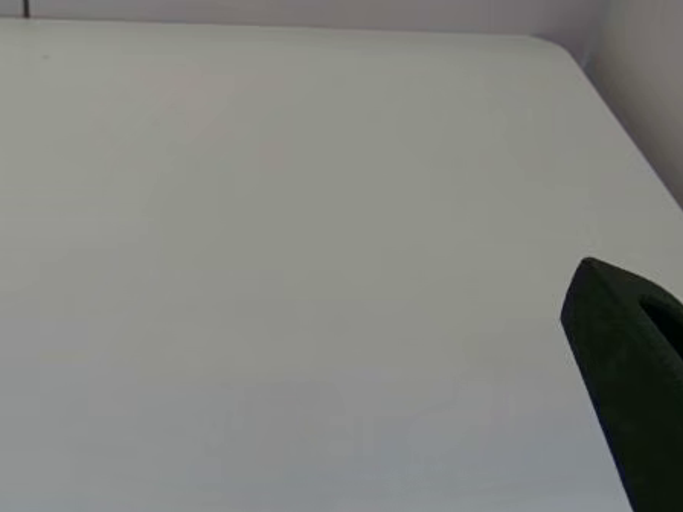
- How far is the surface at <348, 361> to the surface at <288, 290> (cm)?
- 5.1 cm
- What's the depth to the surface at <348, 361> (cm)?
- 41.7 cm
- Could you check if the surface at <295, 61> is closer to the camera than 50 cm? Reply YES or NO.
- NO
